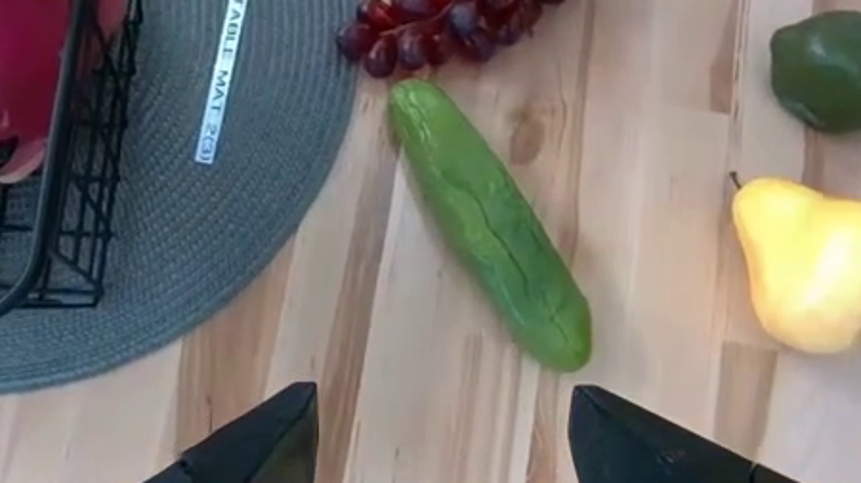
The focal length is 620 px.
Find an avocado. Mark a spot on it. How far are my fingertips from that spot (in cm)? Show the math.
Where the fingertips would meet: pixel (456, 415), depth: about 11.0 cm
Avocado: pixel (848, 69), depth: about 29.8 cm
Forward = object depth - fingertip depth = 29.8 - 11.0 = 18.8 cm
Right of the fingertips: about 20.9 cm
Down from the fingertips: about -13.5 cm
Straight-line distance = sqrt(forward^2 + right^2 + down^2) = sqrt(18.8^2 + 20.9^2 + (-13.5)^2) = 31.2 cm
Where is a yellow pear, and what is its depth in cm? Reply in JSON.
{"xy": [833, 260], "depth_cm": 26.3}
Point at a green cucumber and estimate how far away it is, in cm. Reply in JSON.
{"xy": [489, 222], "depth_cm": 28.0}
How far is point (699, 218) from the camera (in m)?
0.325
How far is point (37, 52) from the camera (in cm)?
20.0
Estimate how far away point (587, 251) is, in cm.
31.8
